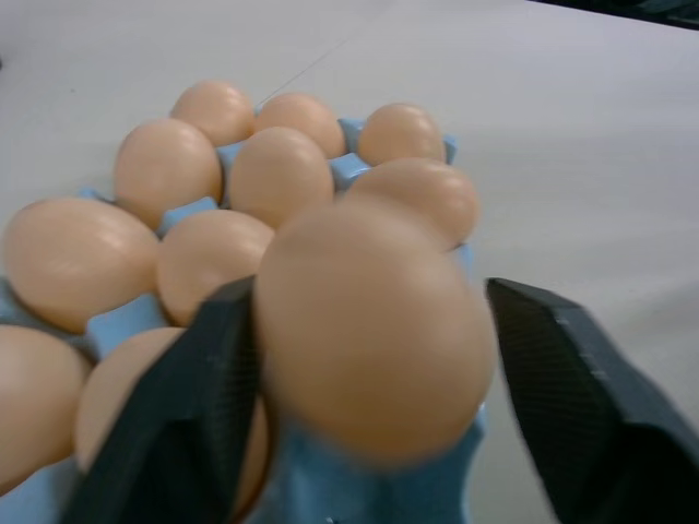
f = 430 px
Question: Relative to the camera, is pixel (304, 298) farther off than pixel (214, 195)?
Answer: no

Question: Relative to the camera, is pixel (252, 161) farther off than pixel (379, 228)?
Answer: yes

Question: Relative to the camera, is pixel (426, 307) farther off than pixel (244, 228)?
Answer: no

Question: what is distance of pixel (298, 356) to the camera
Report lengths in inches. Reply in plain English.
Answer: 3.0 inches or so.

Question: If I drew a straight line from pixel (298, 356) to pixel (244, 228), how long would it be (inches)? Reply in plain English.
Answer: Around 2.5 inches.

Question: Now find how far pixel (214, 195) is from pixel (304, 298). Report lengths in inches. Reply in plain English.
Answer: Around 4.2 inches, point to point.

